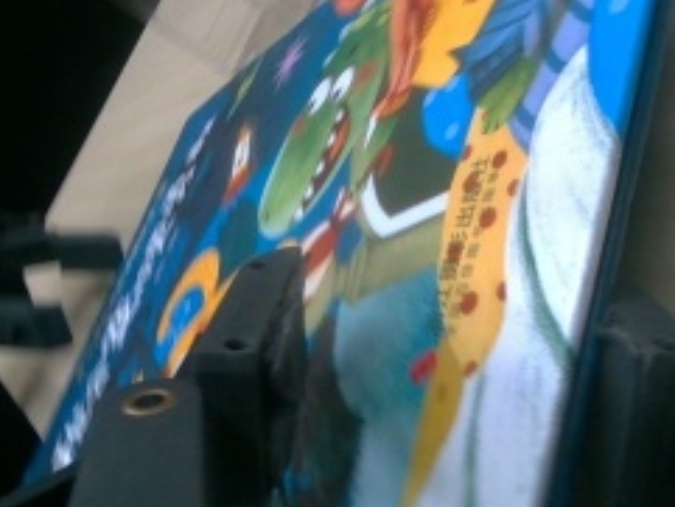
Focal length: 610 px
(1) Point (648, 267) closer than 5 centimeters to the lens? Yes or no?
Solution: no
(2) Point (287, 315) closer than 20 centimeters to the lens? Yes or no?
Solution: yes
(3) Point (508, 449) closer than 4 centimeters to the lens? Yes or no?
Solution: no
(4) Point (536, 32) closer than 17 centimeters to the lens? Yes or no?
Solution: yes
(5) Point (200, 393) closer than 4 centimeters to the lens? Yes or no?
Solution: no
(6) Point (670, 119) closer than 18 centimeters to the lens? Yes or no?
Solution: yes
